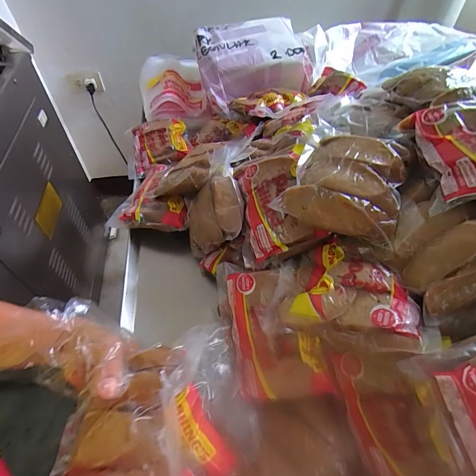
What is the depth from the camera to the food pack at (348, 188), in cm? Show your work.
Opposite edges: (270, 203), (395, 229)
True size parallel to the image plane ~ 13.3 cm
Size in the image = sqrt((395 - 270)**2 + (229 - 203)**2) = 128 px
Focal length ~ 320 px
Depth = focal length * true size / size in the image = 320 * 13.3 / 128 = 33.2 cm
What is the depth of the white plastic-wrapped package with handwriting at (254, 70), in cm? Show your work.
Opposite edges: (201, 81), (305, 48)
True size parallel to the image plane ~ 22.4 cm
Size in the image = sqrt((305 - 201)**2 + (81 - 48)**2) = 109 px
Depth = focal length * true size / size in the image = 320 * 22.4 / 109 = 65.8 cm
